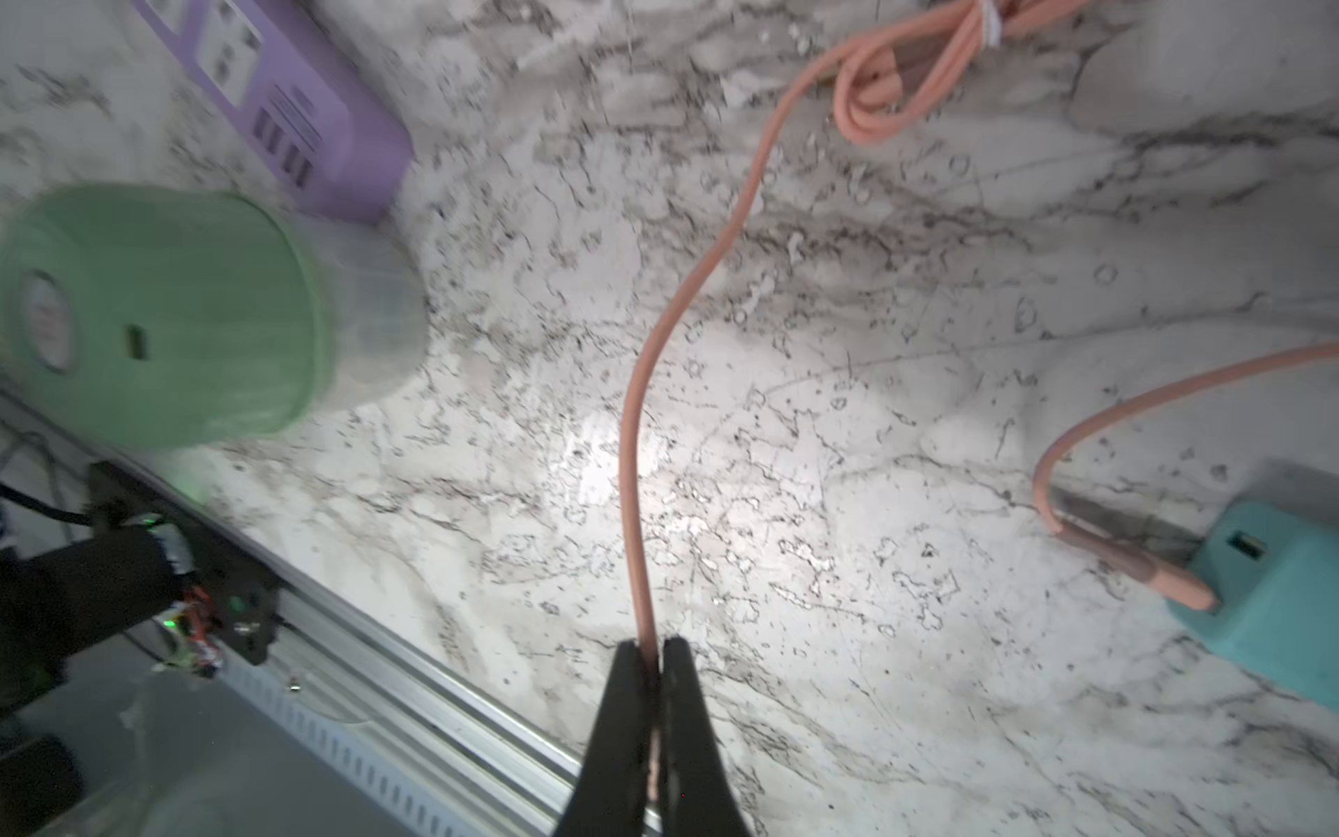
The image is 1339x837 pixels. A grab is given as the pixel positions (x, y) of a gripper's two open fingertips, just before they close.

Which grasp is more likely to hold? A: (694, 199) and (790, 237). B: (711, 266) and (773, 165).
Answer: A

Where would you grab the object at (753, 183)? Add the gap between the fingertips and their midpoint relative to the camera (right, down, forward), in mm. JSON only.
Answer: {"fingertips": [[684, 188], [803, 242]], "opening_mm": 50, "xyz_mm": [33, -67, 175]}

